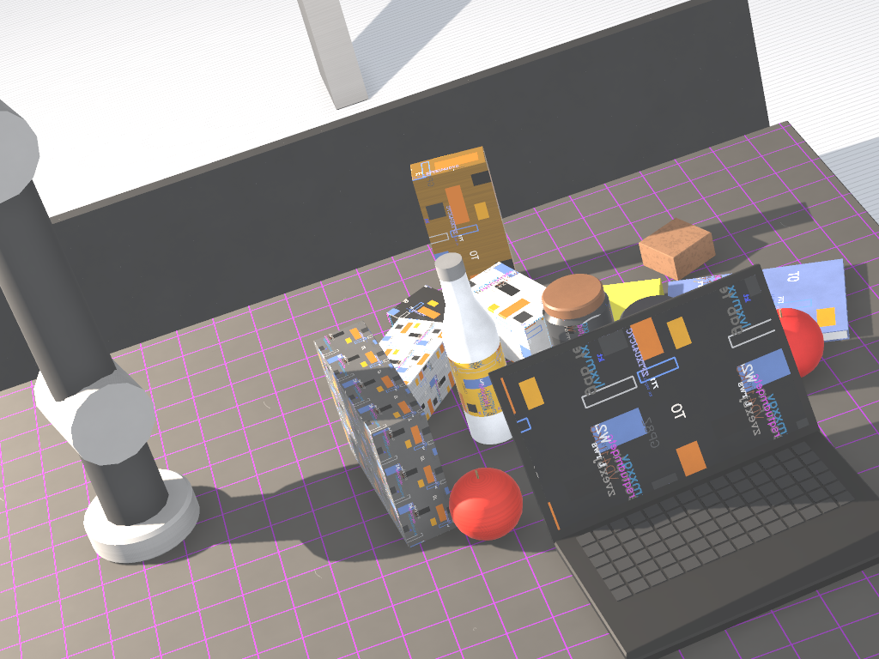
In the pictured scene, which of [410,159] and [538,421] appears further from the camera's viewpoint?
[410,159]

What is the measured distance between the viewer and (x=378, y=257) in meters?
2.81

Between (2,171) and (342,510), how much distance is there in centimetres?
54.3

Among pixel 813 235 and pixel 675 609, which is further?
pixel 813 235

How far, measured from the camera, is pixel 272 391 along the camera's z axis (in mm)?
2491

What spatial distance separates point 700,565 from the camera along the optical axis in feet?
6.71

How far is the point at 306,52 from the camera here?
16.535ft

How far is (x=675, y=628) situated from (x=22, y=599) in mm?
751

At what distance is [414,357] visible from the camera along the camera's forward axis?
93.19 inches

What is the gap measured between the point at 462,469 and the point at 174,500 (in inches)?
12.75

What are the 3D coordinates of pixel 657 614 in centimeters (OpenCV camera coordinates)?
(21.2, 27.7, 200.4)

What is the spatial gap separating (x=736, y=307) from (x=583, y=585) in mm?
334

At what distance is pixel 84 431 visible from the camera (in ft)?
7.15

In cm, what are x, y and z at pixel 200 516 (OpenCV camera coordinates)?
(-27.0, 21.2, 232.6)

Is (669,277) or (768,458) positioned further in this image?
(669,277)

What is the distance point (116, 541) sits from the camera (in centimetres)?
227.0

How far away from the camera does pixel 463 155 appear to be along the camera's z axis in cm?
246.0

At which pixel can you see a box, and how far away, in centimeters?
(462,209), 247.0 centimeters
